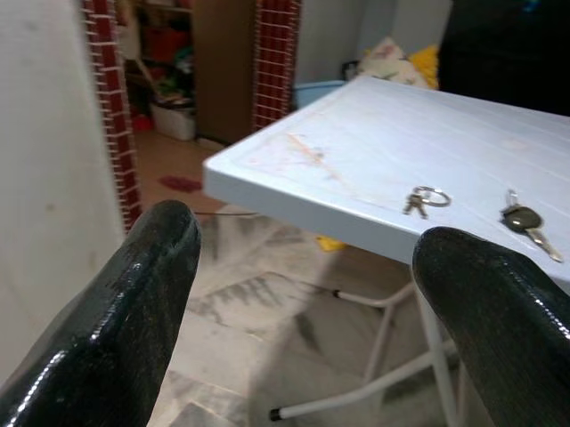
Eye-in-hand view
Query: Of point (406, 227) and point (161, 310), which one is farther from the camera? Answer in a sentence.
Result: Point (406, 227) is further.
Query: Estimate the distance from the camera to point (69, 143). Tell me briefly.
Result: 81 cm or so.
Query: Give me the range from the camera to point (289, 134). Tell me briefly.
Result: Depth: 58 cm.
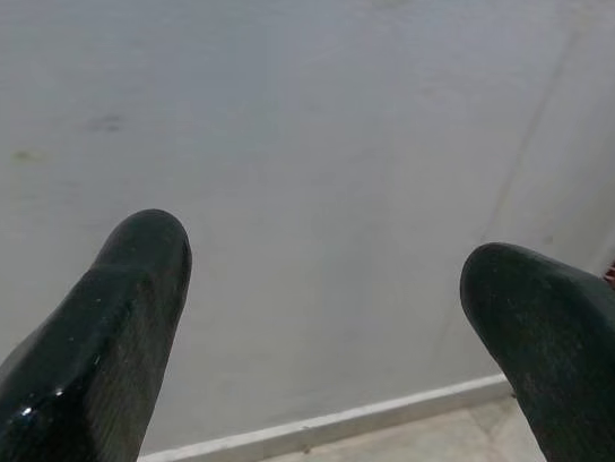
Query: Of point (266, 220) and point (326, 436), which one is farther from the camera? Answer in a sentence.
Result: Point (326, 436) is further.
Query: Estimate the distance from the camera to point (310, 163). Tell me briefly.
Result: 47 cm or so.
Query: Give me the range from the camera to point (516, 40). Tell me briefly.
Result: Depth: 46 cm.
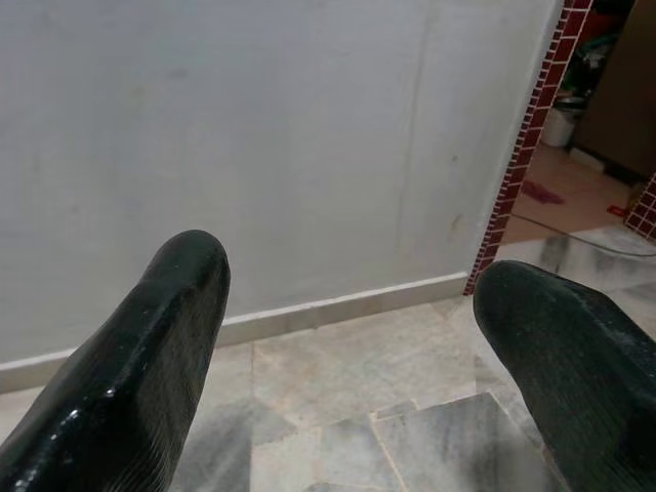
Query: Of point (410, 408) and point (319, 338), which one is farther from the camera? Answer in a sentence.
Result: Point (319, 338) is further.
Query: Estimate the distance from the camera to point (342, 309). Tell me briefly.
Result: 118 cm or so.
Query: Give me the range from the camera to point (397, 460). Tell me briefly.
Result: Depth: 90 cm.
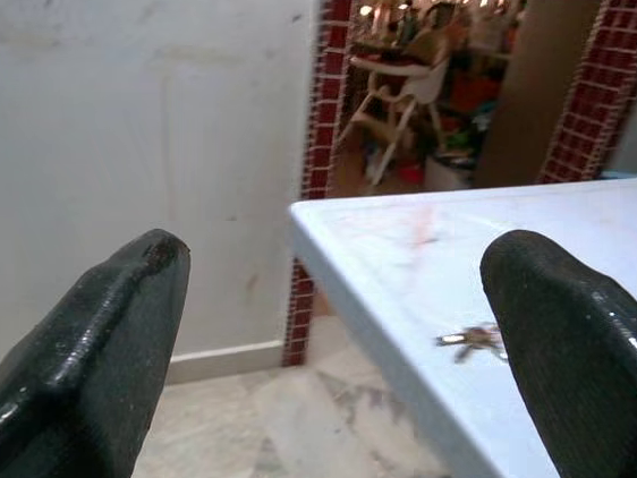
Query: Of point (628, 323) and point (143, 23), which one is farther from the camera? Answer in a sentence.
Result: Point (143, 23) is further.
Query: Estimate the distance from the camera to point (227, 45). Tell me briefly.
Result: 89 cm or so.
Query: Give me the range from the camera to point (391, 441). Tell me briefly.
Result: Depth: 113 cm.
